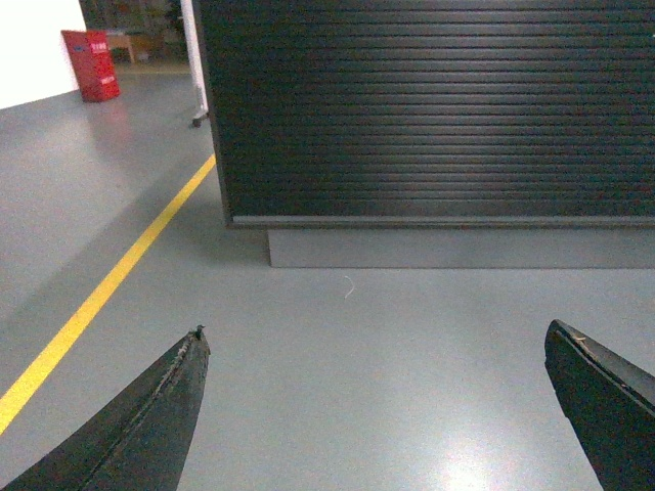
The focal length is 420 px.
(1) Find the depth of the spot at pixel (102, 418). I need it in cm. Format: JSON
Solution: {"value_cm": 7.2}
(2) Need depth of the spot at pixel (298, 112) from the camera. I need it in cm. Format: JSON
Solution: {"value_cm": 90.9}
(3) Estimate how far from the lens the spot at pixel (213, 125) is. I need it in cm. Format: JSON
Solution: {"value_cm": 92.2}
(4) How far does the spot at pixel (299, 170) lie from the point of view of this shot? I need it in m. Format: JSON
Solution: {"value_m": 0.968}
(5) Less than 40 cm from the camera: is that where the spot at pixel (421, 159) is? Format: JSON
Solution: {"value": false}
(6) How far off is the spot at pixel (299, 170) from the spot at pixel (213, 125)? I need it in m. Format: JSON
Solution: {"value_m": 0.215}
